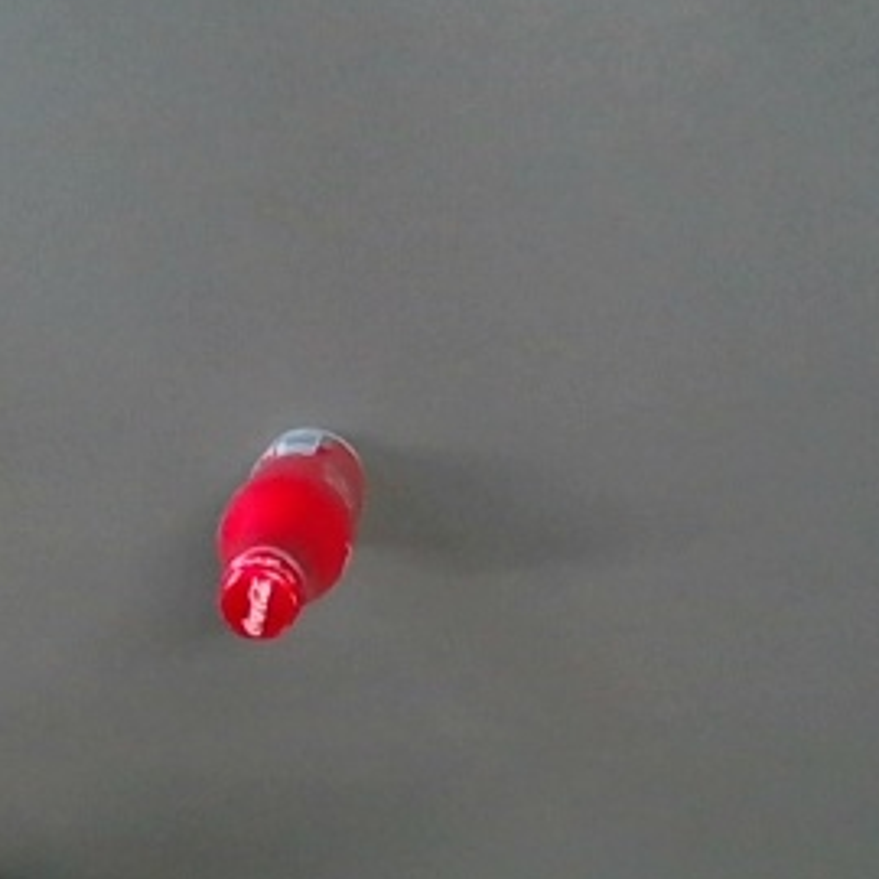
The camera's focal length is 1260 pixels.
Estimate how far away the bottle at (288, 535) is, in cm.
49.1
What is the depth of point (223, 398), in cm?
58.3
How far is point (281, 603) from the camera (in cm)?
43.8
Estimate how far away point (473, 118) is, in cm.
55.4
